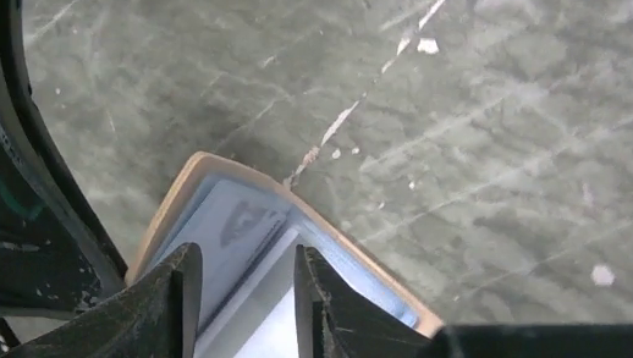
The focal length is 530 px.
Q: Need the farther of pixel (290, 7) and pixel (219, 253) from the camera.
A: Pixel (290, 7).
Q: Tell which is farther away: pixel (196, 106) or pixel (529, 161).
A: Pixel (196, 106).
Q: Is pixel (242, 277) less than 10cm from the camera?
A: No.
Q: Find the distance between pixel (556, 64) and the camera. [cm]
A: Approx. 21.6cm.
